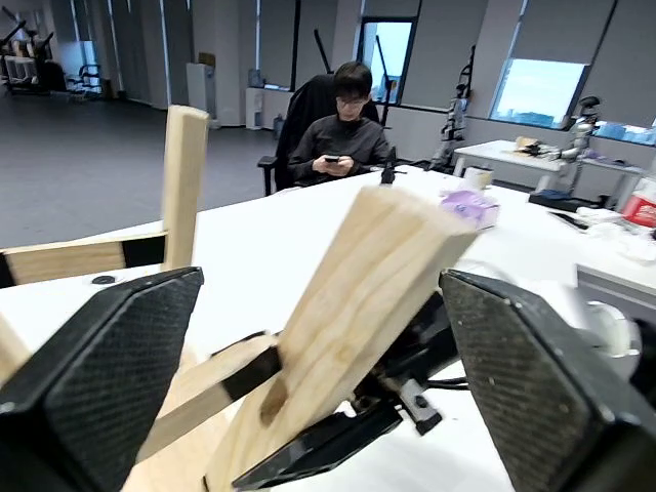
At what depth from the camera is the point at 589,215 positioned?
962 millimetres

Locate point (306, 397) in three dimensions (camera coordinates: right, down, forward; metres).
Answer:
(-0.009, 0.058, 0.133)

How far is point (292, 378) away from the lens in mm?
142

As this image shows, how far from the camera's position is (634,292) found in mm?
631

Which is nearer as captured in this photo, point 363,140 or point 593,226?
point 593,226

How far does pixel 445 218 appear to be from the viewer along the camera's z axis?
0.103 m

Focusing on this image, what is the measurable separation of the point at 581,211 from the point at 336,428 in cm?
121.1

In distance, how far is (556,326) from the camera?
0.061 metres

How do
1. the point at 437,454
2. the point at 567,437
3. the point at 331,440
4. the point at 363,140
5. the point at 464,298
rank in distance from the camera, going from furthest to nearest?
the point at 363,140, the point at 437,454, the point at 331,440, the point at 464,298, the point at 567,437

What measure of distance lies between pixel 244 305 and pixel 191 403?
11.13 inches

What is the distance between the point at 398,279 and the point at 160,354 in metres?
0.075

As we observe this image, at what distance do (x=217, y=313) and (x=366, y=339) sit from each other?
315 mm

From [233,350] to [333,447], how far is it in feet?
0.210

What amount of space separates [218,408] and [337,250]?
8.8cm

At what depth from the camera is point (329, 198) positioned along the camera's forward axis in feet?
2.815

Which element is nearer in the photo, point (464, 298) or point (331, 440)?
point (464, 298)

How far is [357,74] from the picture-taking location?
136.5 cm

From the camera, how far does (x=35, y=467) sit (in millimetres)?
49

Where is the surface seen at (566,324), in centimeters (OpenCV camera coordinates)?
(4.8, 1.3, 6.2)

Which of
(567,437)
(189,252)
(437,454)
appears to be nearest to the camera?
(567,437)

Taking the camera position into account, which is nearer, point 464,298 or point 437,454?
point 464,298

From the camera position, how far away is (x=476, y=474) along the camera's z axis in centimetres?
26.1

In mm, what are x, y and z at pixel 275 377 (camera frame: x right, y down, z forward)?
(-25, 57, 151)
